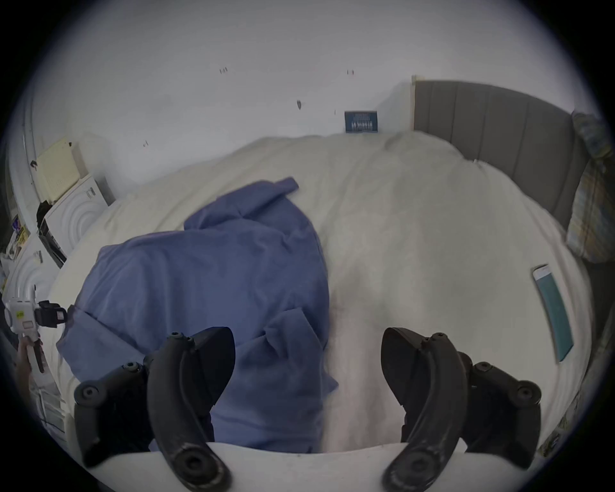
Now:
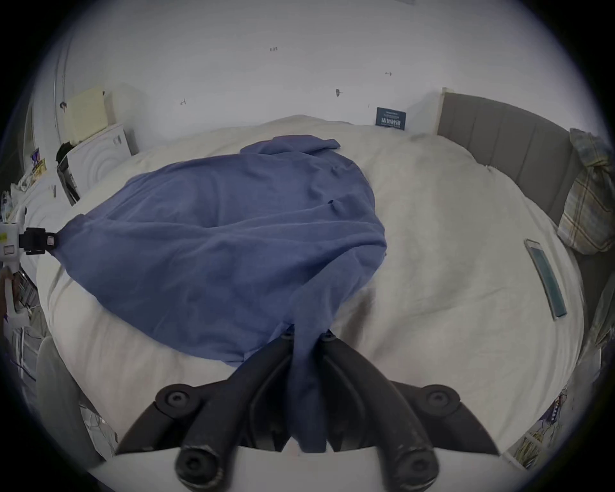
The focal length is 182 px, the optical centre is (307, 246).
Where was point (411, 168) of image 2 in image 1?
[386, 206]
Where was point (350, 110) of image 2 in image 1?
[315, 121]
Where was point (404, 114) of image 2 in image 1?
[374, 114]
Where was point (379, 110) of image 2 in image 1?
[346, 114]
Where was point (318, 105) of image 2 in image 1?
[281, 122]
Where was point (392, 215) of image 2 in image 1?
[357, 311]
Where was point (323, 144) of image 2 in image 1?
[277, 191]
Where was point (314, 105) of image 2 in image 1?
[277, 123]
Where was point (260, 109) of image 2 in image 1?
[222, 138]
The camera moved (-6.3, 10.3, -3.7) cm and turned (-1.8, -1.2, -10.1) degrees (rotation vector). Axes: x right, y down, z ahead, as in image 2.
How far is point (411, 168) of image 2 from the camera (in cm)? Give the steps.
Same point in image 1: (386, 206)
Lens distortion: too large to triangulate
Depth ~ 29.6 cm
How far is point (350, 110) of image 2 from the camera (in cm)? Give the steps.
Same point in image 1: (315, 121)
Lens distortion: too large to triangulate
Depth ~ 80.0 cm
